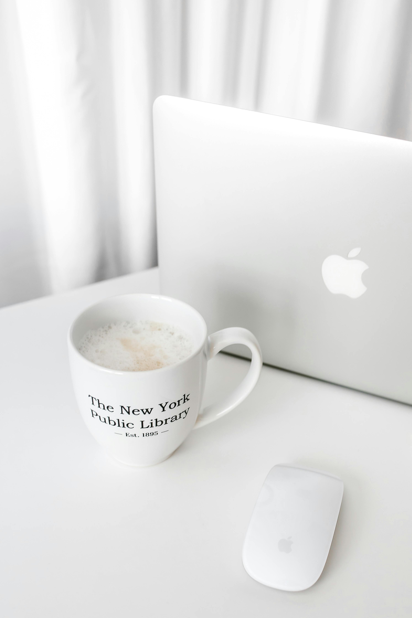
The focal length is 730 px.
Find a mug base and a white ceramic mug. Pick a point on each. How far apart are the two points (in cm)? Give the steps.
Mug base: at (137, 465), depth: about 55.2 cm
White ceramic mug: at (157, 392), depth: about 49.7 cm
Offset across the image: about 6.3 cm
Depth offset = 55.2 - 49.7 = 5.5 cm
Straight-line distance = sqrt(offset across the image^2 + depth offset^2) = sqrt(6.3^2 + 5.5^2) = 8.4 cm
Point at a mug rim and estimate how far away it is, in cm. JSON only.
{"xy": [145, 371], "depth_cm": 50.0}
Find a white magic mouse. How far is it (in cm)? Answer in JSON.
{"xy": [293, 528], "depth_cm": 49.0}
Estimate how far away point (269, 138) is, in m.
0.537
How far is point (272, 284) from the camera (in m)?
0.595
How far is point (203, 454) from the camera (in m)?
0.571
